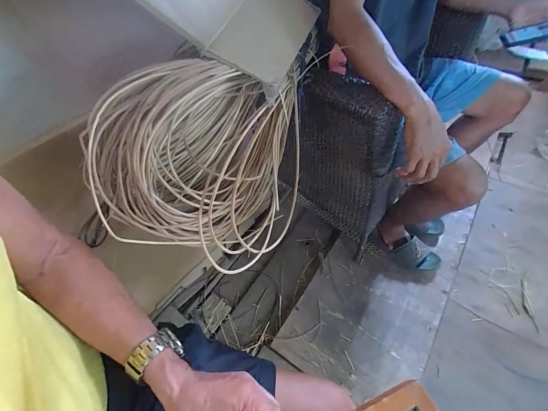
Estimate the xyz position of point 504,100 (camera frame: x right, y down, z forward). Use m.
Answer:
(0.570, -0.259, 0.662)

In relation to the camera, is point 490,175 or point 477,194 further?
point 490,175

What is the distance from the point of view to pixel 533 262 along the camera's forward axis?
0.900 m

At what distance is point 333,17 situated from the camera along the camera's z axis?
48.7 centimetres

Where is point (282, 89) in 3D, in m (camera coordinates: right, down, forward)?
(0.015, -0.197, 0.458)

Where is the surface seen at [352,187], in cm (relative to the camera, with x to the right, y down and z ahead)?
(20.7, -4.8, 71.1)

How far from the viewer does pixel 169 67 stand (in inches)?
15.95

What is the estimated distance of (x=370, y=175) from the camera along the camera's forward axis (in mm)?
644

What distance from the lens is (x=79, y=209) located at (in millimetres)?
679

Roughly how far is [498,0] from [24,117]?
1131 mm

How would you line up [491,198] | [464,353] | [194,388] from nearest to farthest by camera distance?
[194,388] < [464,353] < [491,198]

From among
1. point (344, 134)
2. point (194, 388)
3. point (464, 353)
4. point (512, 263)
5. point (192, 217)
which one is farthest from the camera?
point (512, 263)

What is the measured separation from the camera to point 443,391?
717mm

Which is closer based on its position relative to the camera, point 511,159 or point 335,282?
point 335,282

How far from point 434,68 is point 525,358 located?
807 millimetres

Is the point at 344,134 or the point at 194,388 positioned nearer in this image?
the point at 194,388

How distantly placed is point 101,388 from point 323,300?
68.0cm

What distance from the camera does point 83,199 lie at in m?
0.673

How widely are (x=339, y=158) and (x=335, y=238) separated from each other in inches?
16.82

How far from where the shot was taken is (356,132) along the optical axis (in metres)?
0.568

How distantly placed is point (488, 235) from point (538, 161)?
492 mm

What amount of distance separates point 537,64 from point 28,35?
229.6cm

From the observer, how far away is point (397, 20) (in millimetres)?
551
